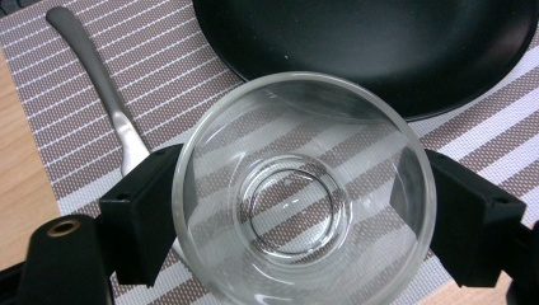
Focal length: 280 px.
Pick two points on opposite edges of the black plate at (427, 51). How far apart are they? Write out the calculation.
Actual size ≈ 15.9 cm
Opposite edges: (224, 60), (518, 60)
Size in pixels = 518 - 224 = 294 px
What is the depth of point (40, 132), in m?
0.178
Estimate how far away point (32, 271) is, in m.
0.053
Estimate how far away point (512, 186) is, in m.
0.155
